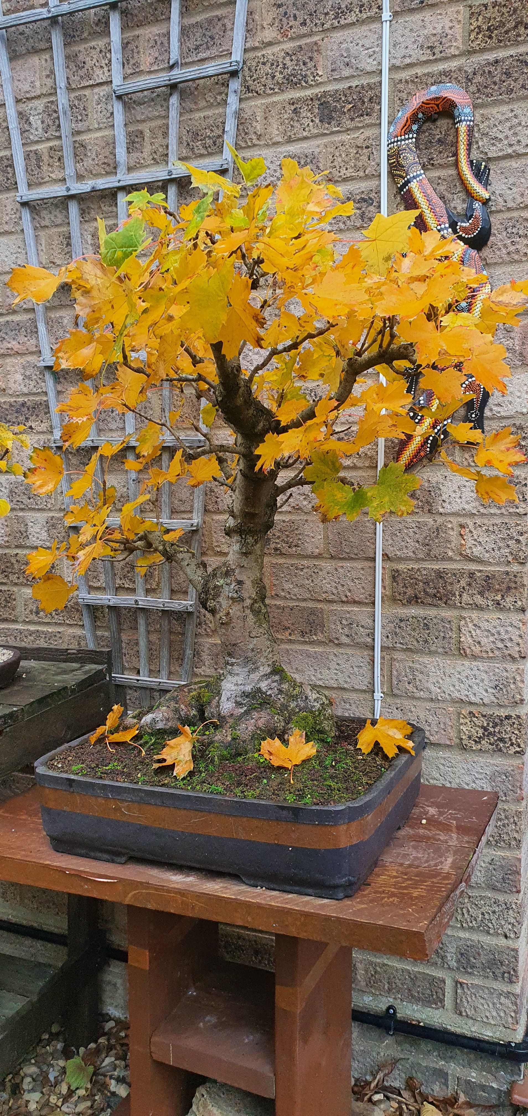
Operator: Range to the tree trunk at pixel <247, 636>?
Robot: ~128.1 cm
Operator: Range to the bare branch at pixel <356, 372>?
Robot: ~108.2 cm
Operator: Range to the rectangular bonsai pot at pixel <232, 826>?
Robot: ~109.6 cm
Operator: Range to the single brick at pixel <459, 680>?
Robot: ~155.4 cm
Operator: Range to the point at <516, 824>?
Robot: ~151.9 cm
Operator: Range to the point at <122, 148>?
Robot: ~170.6 cm
